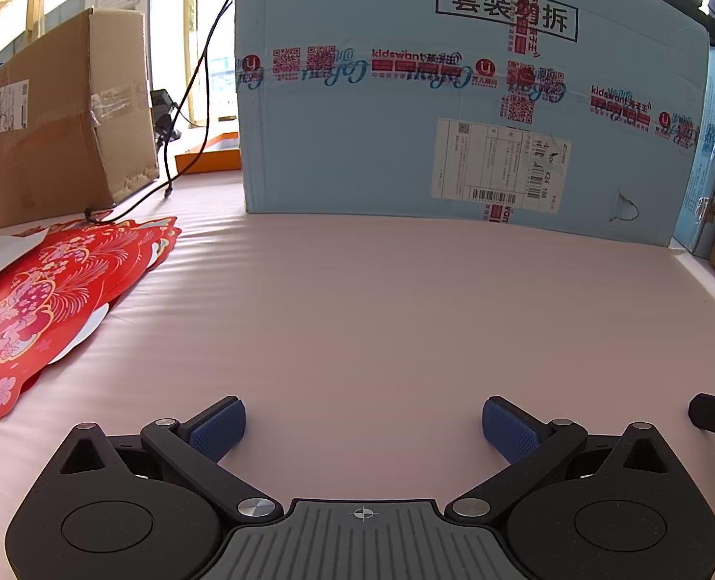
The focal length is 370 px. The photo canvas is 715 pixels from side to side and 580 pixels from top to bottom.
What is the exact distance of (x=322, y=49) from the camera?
0.254m

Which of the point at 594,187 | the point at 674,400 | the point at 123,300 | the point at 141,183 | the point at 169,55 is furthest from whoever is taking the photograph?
the point at 169,55

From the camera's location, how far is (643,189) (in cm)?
28.1

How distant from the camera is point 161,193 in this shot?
0.427 meters

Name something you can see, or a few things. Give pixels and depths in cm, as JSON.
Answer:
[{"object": "red shopping bag", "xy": [56, 297], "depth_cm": 21.6}, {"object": "blue carton", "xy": [463, 121], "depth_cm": 28.0}, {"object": "pink counter", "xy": [365, 317], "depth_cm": 20.7}]

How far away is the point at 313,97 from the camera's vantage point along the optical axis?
27.8 centimetres

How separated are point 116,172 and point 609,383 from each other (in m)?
0.559

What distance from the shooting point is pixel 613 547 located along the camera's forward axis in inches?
1.50

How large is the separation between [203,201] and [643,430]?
0.420 metres

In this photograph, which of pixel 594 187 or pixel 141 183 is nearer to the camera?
pixel 594 187

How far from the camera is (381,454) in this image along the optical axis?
13.4cm

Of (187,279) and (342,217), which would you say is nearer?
(187,279)

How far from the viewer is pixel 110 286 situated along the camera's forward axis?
0.227 m

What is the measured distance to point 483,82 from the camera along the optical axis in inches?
10.18

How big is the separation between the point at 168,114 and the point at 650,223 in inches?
37.04

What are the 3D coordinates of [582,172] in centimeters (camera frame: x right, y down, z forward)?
(21.1, -11.5, 28.6)

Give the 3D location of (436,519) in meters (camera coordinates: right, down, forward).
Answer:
(0.014, 0.041, 0.055)

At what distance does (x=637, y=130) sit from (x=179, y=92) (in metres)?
2.137
